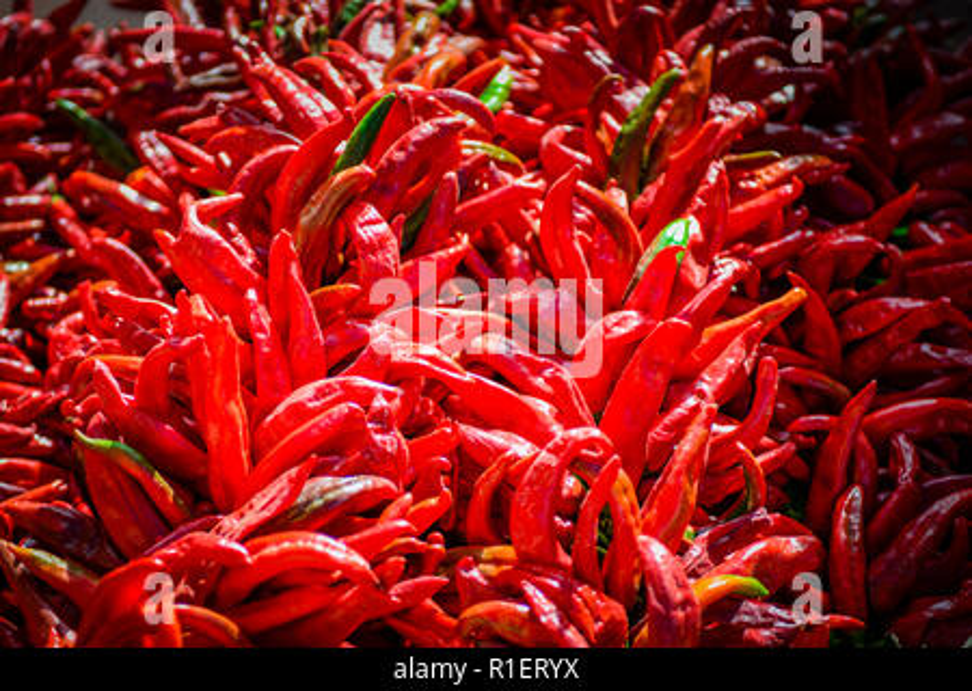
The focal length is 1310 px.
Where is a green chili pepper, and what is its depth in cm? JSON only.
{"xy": [638, 134], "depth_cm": 83.9}
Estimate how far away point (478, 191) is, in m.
0.831
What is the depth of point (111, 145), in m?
0.984
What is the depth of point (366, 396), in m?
0.689
